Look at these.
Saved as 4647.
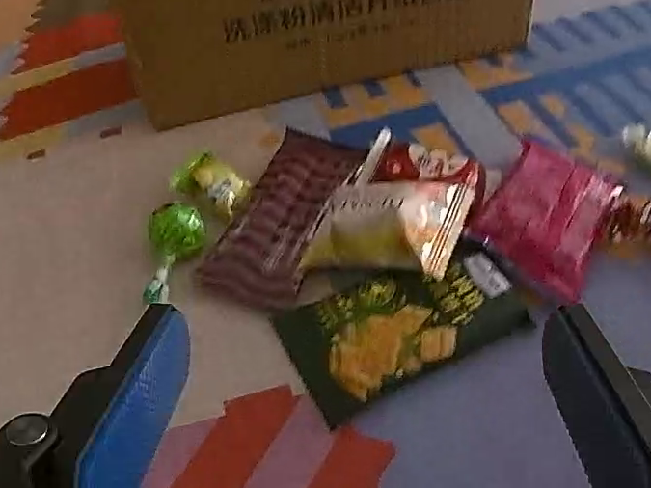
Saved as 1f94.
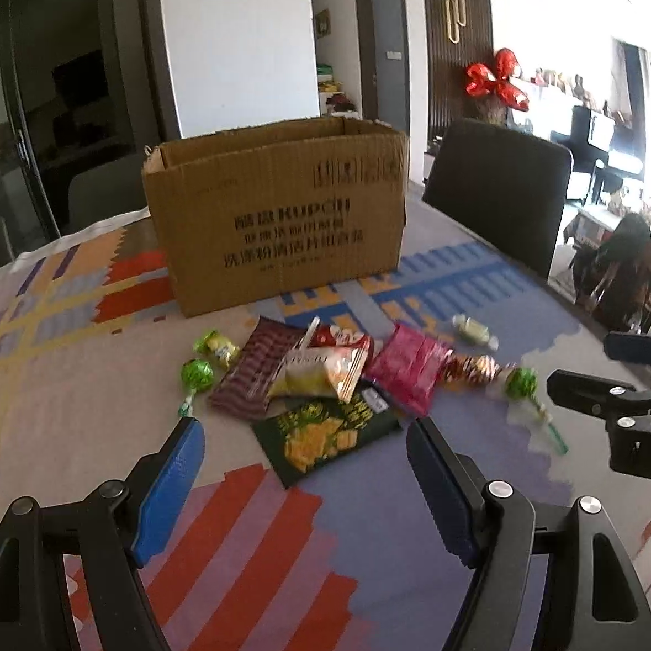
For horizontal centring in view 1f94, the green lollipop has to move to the right.
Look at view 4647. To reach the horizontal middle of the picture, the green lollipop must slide right.
